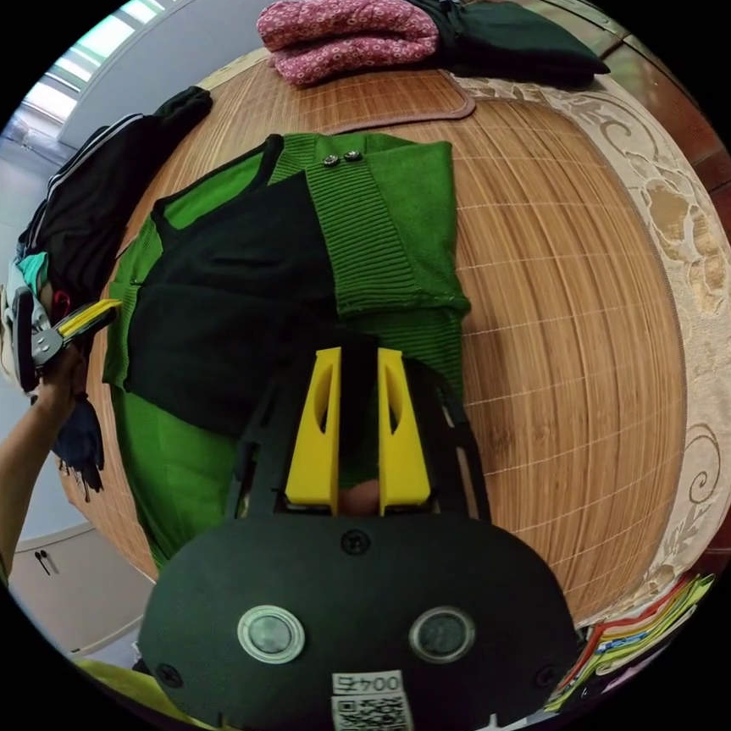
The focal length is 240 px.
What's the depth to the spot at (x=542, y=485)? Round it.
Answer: 15 cm
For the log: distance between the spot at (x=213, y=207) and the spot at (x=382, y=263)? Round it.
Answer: 23 cm
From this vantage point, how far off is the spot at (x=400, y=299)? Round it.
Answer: 16 cm
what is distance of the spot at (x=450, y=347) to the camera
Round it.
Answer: 16 cm
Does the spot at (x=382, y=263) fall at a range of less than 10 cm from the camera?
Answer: No
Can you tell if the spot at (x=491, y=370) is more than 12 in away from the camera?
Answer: No
